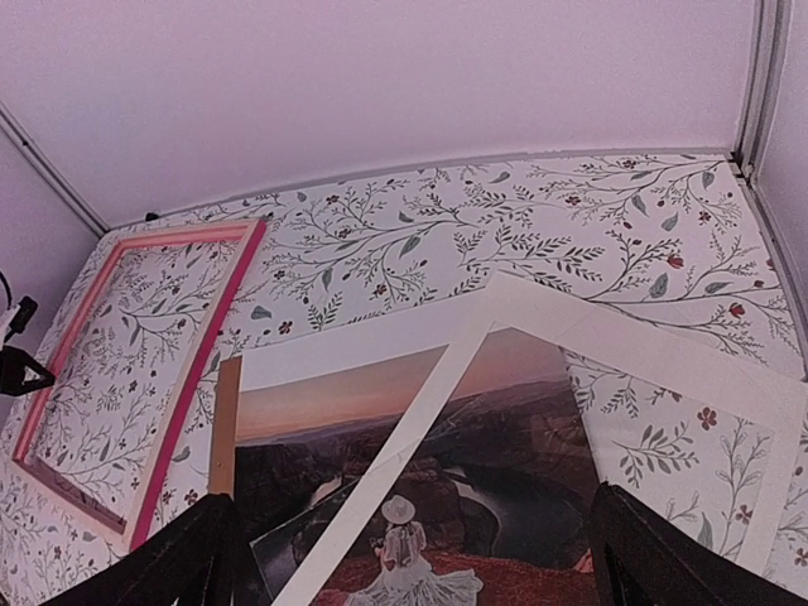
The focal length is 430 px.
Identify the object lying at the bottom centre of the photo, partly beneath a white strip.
It is a printed picture of a canyon landscape with a person in a hat.
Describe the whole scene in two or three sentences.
A white surface with a floral and leafy pattern holds a pink rectangular frame, a white mat-like frame and a large printed picture. The picture shows a person in a white dress and hat looking out over a canyon with a river bend. Plain pale walls surround the surface, and dark gripper parts show at the edges of the view.
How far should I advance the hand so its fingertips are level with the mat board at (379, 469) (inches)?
To be level with the mat board at (379, 469), the gripper must still advance 6.6 inches.
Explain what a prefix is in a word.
A prefix is a group of letters added to the start of a word to change its meaning, such as "un" in "unhappy".
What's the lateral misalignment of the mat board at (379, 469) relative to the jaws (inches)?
The lateral move that lines the hand up with the mat board at (379, 469) is 0.9 inches to the left.
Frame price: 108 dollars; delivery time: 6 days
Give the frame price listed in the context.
108 dollars
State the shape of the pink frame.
The pink frame is rectangular with an open middle.
